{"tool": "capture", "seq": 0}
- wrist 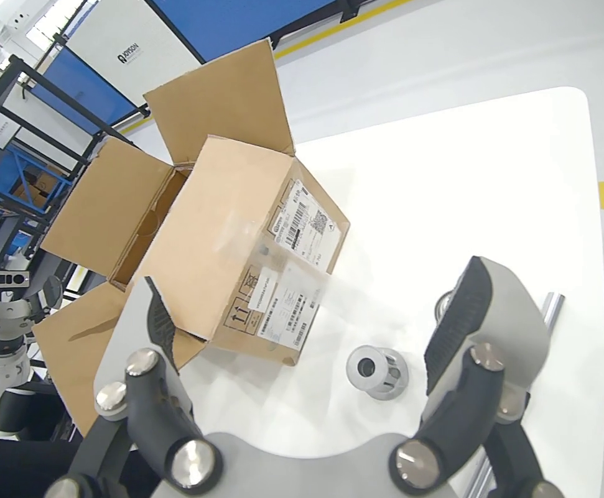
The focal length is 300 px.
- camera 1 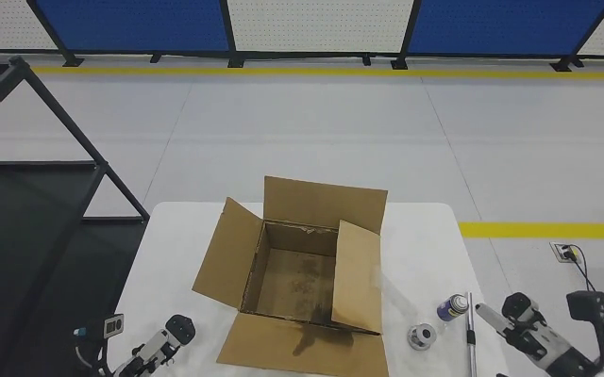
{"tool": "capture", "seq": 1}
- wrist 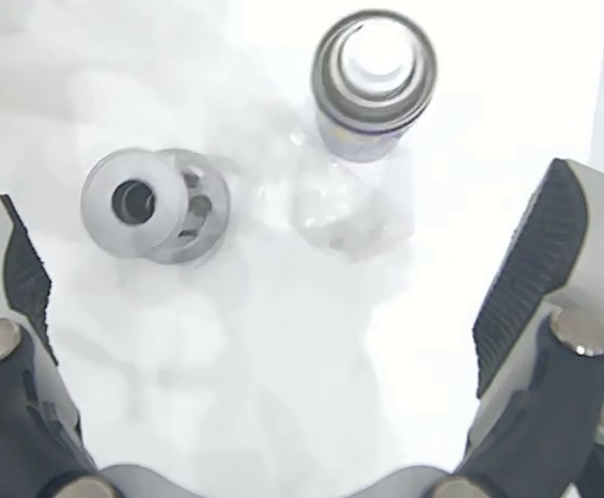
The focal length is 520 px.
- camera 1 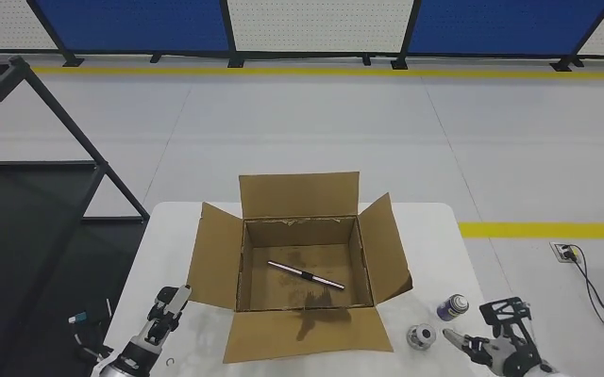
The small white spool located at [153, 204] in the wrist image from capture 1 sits 22 cm from the camera.
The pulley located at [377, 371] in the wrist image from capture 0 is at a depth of 30 cm.
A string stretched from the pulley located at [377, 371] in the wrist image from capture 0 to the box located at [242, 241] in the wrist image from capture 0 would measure 20 cm.
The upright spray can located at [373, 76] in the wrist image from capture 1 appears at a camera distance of 16 cm.
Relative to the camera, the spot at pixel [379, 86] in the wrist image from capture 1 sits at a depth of 16 cm.
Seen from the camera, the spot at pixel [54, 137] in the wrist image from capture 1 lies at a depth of 28 cm.
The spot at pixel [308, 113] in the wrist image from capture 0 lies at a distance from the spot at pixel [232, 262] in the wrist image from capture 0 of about 176 cm.
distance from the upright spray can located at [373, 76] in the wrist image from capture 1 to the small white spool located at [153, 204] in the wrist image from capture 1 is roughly 11 cm
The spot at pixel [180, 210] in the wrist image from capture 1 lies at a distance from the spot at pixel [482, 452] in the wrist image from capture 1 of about 16 cm.
